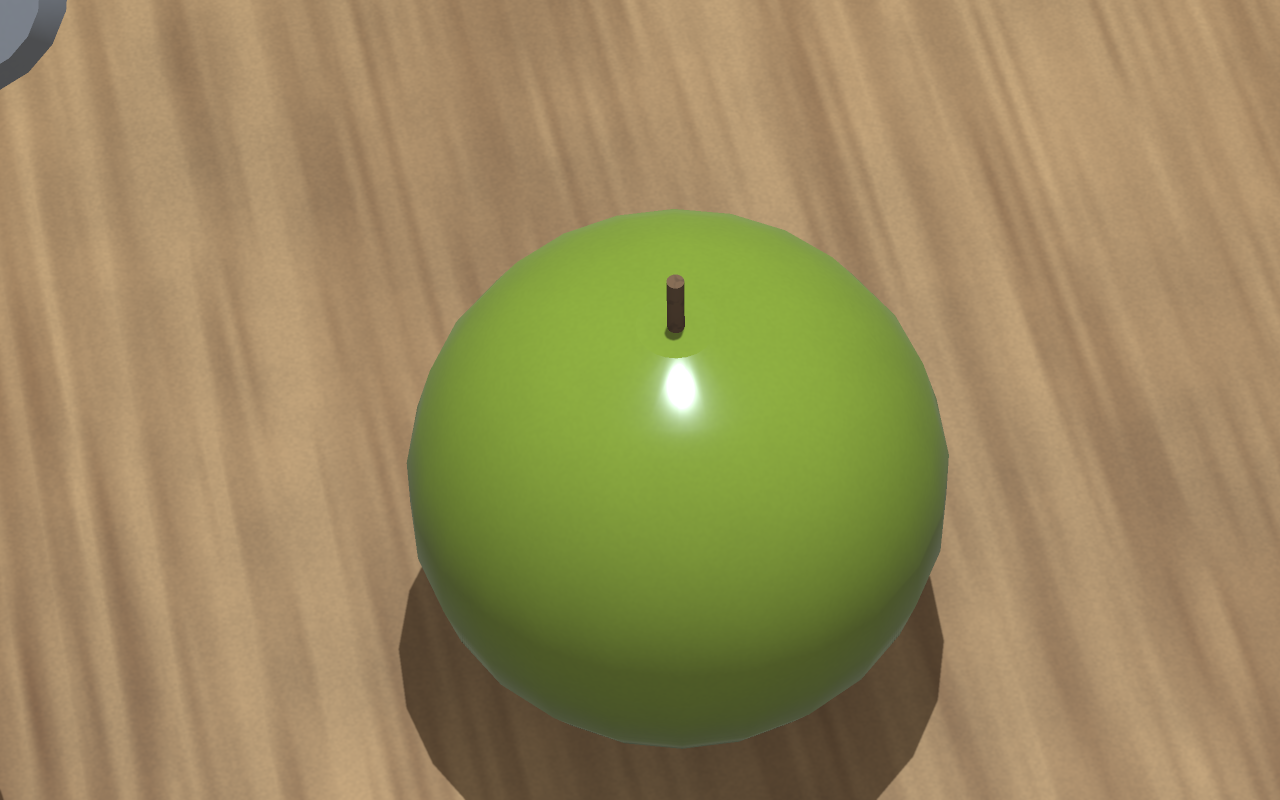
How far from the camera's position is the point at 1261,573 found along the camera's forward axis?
74.0 cm

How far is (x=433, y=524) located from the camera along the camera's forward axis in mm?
691

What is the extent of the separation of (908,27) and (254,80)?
0.110 metres

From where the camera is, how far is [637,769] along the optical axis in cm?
72.0

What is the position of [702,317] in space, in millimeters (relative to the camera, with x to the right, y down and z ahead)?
(9, -12, 678)

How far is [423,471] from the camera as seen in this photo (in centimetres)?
69.2

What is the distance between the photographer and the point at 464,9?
2.662ft

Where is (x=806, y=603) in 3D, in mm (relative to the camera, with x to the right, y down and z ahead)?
(23, 29, 675)

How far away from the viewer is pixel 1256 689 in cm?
72.7

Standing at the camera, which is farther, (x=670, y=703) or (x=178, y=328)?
(x=178, y=328)

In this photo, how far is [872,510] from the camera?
2.227 feet

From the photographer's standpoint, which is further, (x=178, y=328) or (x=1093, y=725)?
(x=178, y=328)

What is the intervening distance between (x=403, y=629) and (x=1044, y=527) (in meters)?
0.101

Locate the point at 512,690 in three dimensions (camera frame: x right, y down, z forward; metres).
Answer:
(-0.019, 0.042, 0.701)

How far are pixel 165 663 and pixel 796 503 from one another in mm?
115

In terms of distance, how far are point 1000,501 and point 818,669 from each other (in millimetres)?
74

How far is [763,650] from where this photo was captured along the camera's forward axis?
2.223 feet

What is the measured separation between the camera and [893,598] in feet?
2.259

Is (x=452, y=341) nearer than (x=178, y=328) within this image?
Yes

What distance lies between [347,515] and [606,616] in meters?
0.087

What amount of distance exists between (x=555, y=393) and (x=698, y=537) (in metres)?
0.029
